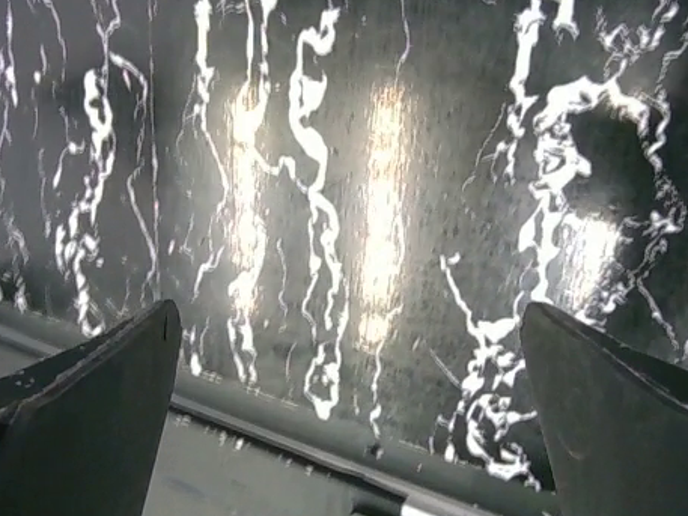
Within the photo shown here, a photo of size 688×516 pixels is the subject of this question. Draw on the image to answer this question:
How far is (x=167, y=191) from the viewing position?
394 millimetres

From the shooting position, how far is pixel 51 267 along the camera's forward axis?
0.476m

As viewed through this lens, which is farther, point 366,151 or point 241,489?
point 241,489

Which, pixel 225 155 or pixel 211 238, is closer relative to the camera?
pixel 225 155

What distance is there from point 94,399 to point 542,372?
0.094 meters

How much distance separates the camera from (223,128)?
0.358 metres

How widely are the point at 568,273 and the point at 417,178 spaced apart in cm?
8.9

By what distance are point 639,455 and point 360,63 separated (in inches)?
10.05

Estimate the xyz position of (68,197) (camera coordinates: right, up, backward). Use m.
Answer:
(-0.206, 0.045, -0.443)

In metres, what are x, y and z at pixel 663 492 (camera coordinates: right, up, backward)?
(0.045, -0.033, -0.082)

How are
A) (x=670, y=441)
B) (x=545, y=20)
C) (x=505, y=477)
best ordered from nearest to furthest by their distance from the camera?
1. (x=670, y=441)
2. (x=545, y=20)
3. (x=505, y=477)

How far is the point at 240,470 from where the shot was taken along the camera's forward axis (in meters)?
0.428

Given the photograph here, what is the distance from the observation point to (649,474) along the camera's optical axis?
0.086m

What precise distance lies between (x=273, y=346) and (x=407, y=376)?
0.306ft

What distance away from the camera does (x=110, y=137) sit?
40.6cm

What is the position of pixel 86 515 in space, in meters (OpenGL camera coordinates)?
(-0.043, -0.043, -0.100)

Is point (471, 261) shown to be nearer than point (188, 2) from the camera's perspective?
Yes

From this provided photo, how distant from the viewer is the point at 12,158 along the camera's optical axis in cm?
46.4

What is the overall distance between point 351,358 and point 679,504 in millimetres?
284

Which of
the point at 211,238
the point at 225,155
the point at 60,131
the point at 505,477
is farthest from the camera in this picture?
the point at 60,131

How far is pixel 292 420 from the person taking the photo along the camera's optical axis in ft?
1.299

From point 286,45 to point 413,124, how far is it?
3.38 inches

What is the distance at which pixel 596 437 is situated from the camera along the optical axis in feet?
0.342
